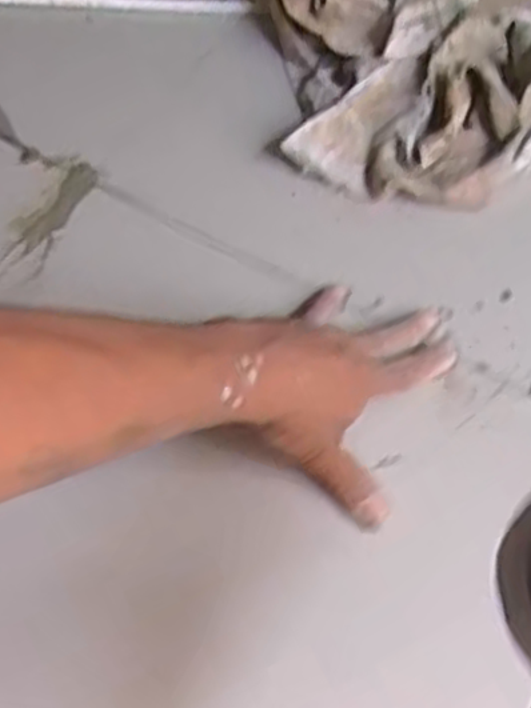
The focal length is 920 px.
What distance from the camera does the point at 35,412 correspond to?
0.293 m

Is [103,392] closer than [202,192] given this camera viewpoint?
Yes

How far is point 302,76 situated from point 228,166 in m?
0.104

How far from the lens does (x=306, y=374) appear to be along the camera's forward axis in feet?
1.413

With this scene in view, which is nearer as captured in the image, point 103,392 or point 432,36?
point 103,392

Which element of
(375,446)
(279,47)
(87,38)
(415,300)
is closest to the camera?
(375,446)

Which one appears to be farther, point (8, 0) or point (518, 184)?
point (8, 0)

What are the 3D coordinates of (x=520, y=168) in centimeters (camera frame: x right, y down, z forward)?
(17.4, -12.5, 63.7)

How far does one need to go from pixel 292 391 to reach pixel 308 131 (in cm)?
28.5

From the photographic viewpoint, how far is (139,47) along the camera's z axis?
80.4 cm

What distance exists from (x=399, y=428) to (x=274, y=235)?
0.178m

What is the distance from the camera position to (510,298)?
58.8 centimetres

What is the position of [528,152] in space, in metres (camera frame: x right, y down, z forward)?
(0.181, -0.137, 0.641)

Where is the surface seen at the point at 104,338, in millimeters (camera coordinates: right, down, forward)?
(-58, -5, 339)

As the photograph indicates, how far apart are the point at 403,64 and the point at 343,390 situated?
302 millimetres

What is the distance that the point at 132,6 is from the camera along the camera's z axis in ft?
2.526

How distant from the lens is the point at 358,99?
2.189ft

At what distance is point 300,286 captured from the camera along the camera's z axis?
1.962 feet

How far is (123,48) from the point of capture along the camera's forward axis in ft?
2.651

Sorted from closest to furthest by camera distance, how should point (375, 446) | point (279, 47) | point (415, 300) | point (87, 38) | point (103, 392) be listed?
point (103, 392), point (375, 446), point (415, 300), point (279, 47), point (87, 38)

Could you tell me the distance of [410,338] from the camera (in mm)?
557

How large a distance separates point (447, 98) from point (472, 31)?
59mm
